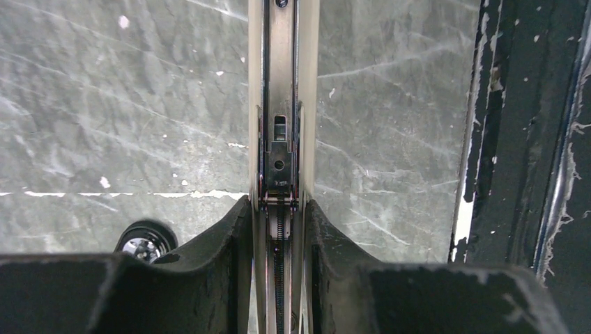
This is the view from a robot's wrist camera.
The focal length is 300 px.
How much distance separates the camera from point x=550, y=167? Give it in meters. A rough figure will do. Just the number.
0.20
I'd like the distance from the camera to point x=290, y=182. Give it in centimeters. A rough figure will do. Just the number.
13
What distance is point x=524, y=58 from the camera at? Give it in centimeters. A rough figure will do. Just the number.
19
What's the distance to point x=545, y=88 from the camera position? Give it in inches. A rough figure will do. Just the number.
7
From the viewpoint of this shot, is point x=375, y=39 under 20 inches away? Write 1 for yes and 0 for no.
1
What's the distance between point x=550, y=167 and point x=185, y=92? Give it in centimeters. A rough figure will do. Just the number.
25
